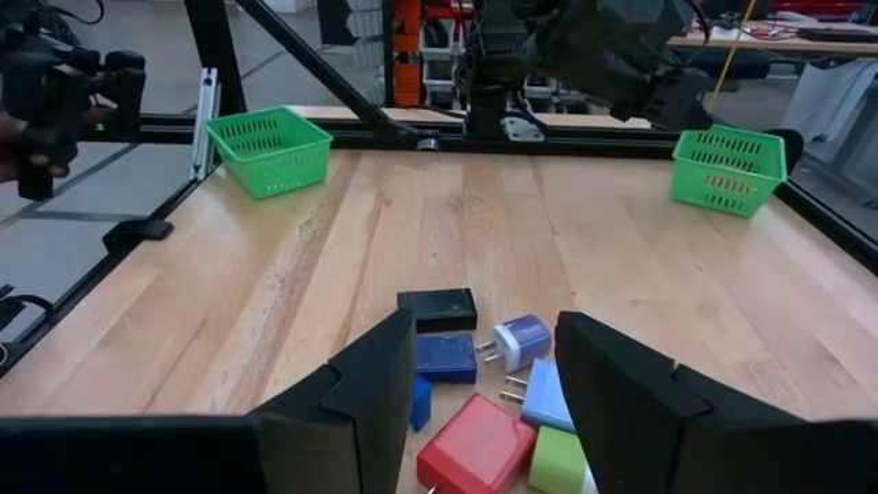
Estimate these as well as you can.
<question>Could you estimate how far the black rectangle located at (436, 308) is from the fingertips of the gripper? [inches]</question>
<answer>Around 9.5 inches.</answer>
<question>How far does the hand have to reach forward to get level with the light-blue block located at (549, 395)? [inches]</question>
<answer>Around 5.0 inches.</answer>
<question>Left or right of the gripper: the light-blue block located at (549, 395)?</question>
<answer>Right.</answer>
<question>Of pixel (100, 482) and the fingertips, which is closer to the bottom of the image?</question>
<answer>Pixel (100, 482).</answer>
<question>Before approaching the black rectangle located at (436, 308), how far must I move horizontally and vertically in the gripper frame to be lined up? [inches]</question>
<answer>0.6 inches left, 4.3 inches down.</answer>
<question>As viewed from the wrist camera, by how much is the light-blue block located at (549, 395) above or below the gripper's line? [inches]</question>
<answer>4.8 inches down.</answer>
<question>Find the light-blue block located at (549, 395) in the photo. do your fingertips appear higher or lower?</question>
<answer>Higher.</answer>
